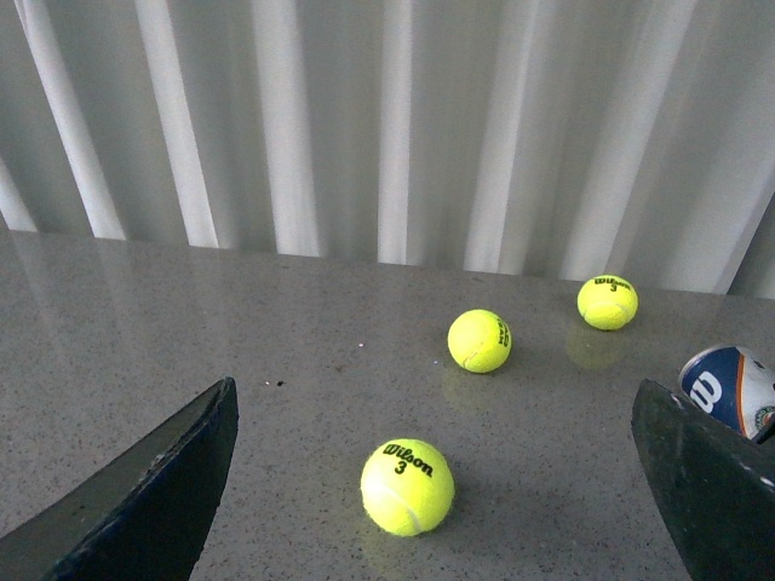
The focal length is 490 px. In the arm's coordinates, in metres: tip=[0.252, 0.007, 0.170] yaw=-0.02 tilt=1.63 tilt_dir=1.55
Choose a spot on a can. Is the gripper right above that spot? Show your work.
Can: at (724, 380)
Going straight down, the gripper lands: below the picture
Gap right in the picture ≈ 0.279 m
Gap up in the picture ≈ 0.247 m
Picture right, in the arm's axes = (cos(yaw), sin(yaw)) = (cos(-0.02), sin(-0.02)) = (1.000, -0.020)
Picture up, in the arm's axes = (-sin(yaw), cos(yaw)) = (0.020, 1.000)
Move = gap right × picture right + gap up × picture up = 0.279 × (1.000, -0.020) + 0.247 × (0.020, 1.000) = (0.284, 0.241) m
Target = tip + move = (0.252, 0.007) + (0.284, 0.241) = (0.536, 0.248) m
Distance to move = √(0.284² + 0.241²) = 0.372 m
Lined up (within 0.02 m)? 0.372 ≥ 0.02, so no
